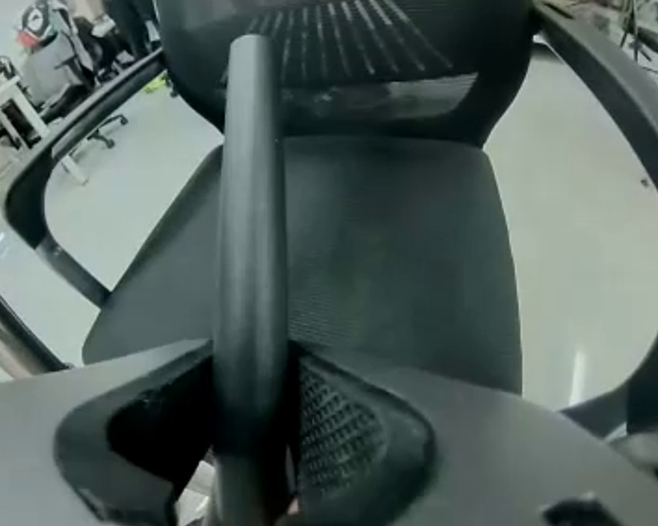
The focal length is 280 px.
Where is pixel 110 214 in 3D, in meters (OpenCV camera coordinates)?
(-1.117, -0.214, 1.155)

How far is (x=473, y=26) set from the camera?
23.7 cm

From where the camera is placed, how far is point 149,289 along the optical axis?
0.318 metres

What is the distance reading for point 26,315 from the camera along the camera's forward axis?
2.873ft

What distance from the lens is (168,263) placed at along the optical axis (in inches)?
13.27

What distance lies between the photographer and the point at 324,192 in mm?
372

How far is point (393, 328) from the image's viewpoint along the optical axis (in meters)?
0.279

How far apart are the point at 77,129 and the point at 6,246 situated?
6.616 feet

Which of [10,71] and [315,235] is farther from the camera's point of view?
[10,71]

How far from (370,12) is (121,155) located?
6.314ft

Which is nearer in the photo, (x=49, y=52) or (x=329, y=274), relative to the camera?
(x=329, y=274)

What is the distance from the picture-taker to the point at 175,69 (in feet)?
1.069

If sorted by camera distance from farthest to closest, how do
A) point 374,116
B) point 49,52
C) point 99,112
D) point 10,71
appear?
point 10,71 → point 49,52 → point 374,116 → point 99,112

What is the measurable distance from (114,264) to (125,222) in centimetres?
25.7

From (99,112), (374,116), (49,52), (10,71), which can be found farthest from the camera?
(10,71)

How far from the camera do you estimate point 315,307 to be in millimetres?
295

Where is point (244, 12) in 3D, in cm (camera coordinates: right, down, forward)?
(-9.7, -33.8, 27.5)

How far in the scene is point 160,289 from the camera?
0.317 m

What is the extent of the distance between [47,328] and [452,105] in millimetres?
1546

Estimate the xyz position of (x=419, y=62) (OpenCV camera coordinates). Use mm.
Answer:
(121, -231, 290)

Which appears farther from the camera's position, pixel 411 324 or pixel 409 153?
pixel 409 153

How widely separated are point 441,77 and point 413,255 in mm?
214

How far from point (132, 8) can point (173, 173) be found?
5.480 ft
